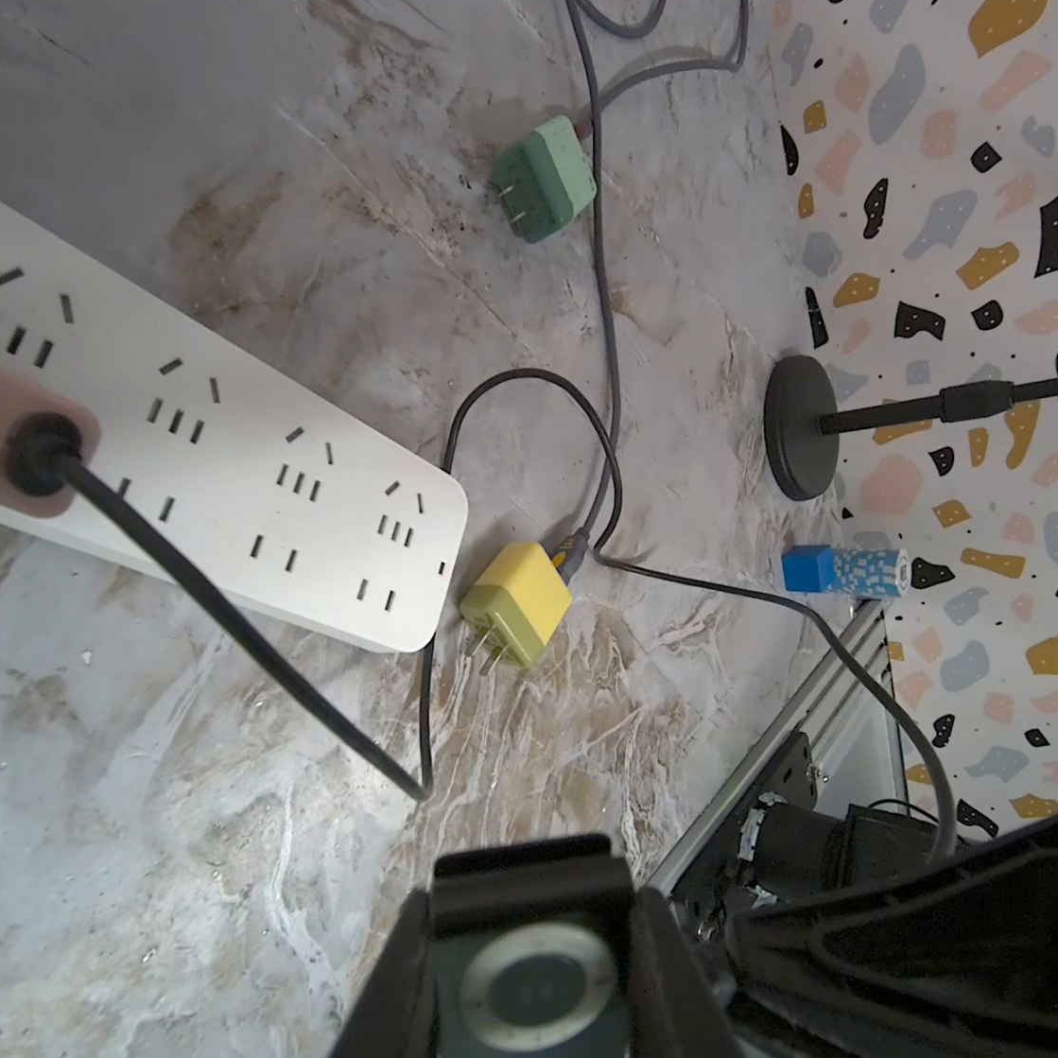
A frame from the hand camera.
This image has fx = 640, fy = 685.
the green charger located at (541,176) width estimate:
5.0 cm
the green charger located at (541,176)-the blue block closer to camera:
The green charger
